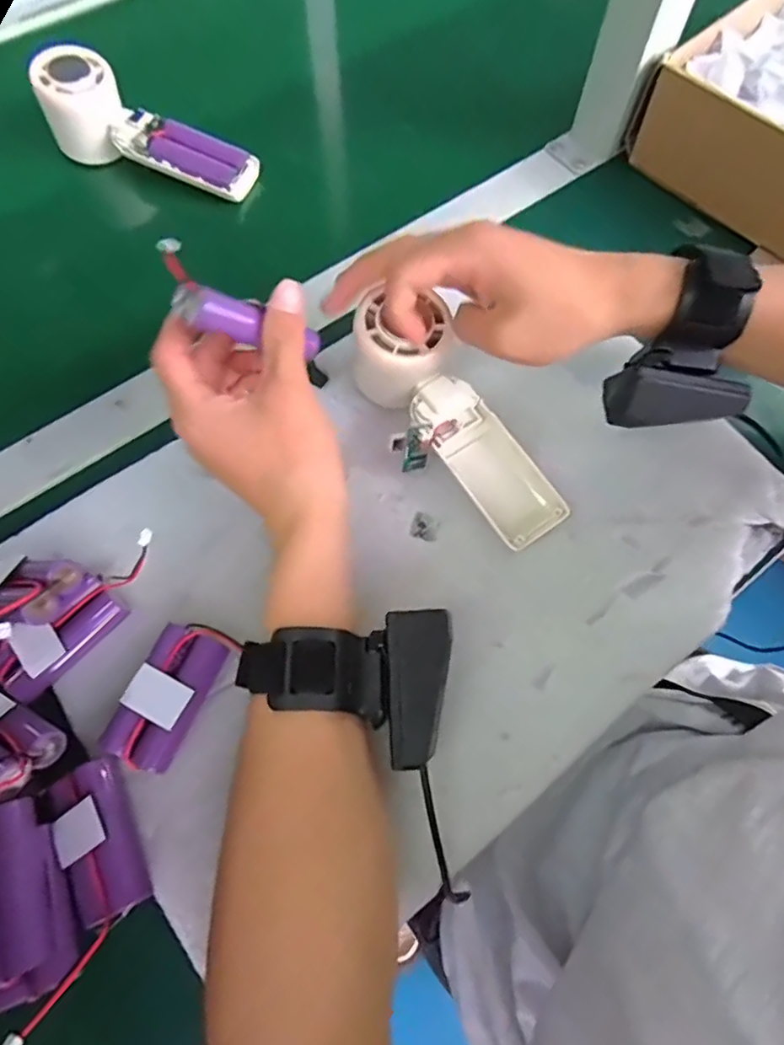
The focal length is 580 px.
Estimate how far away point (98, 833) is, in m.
0.258
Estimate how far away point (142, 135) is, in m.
0.426
